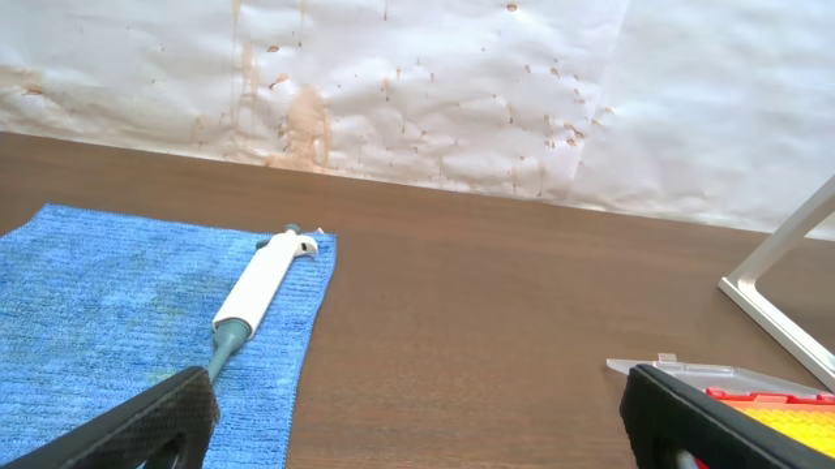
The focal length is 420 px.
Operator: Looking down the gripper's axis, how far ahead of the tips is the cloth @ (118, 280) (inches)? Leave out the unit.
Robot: 8.3
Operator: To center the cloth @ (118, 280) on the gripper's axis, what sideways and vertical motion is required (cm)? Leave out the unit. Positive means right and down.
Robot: (-25.8, 11.6)
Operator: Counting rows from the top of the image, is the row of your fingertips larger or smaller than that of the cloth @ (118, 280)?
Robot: larger
